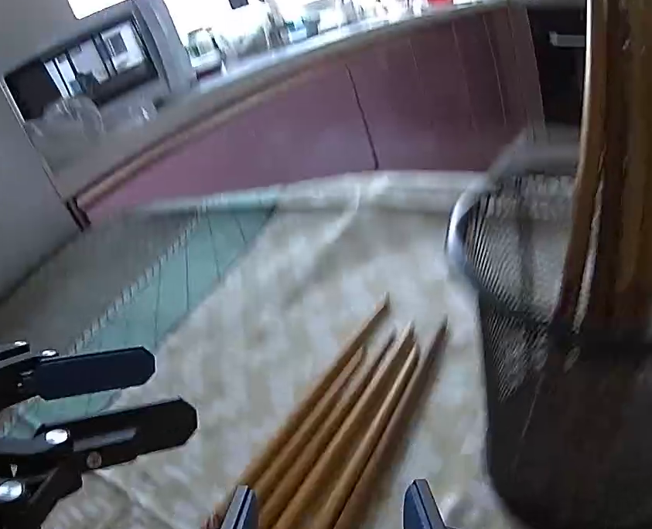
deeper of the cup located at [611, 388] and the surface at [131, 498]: The surface at [131, 498]
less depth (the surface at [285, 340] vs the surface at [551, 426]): The surface at [551, 426]
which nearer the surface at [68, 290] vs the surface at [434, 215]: The surface at [434, 215]
